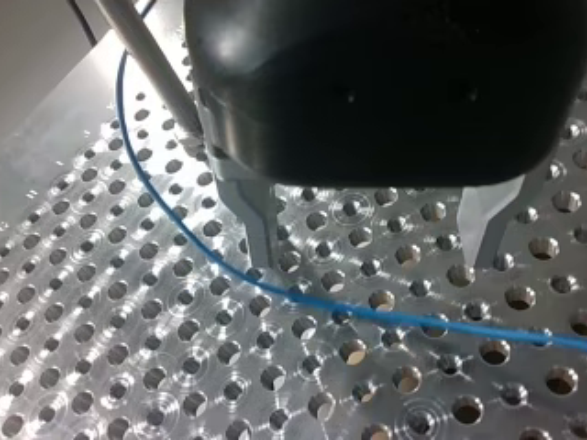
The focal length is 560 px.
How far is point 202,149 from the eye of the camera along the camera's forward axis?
0.851 feet

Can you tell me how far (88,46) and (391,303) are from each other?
11.00 inches

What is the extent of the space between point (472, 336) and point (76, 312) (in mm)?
154

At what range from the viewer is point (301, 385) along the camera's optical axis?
7.16 inches

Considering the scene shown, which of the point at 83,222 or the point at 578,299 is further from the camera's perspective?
the point at 83,222

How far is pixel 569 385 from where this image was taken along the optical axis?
158 millimetres

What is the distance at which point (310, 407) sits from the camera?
17.7 centimetres

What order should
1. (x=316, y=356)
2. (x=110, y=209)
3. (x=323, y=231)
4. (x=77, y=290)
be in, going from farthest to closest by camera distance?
(x=110, y=209)
(x=77, y=290)
(x=323, y=231)
(x=316, y=356)

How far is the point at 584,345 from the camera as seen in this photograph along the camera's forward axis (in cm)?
15.9

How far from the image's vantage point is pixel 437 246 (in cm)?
19.4

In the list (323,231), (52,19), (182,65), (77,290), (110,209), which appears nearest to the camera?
(323,231)

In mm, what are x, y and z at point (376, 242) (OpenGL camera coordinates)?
(31, -8, -202)

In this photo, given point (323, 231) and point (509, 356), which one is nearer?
point (509, 356)

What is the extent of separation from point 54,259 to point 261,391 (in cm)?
12.1

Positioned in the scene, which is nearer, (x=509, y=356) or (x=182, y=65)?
(x=509, y=356)

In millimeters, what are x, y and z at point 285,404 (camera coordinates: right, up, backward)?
(-3, -60, -180)

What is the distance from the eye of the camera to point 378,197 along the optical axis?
213 mm

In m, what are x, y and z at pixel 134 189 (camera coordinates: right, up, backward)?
(-0.072, 0.014, -0.258)

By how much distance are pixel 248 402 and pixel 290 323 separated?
0.03m

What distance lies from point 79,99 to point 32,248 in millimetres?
93

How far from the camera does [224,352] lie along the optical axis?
0.20 m

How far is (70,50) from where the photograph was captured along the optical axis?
0.36 metres

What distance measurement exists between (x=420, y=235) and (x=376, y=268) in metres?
0.02
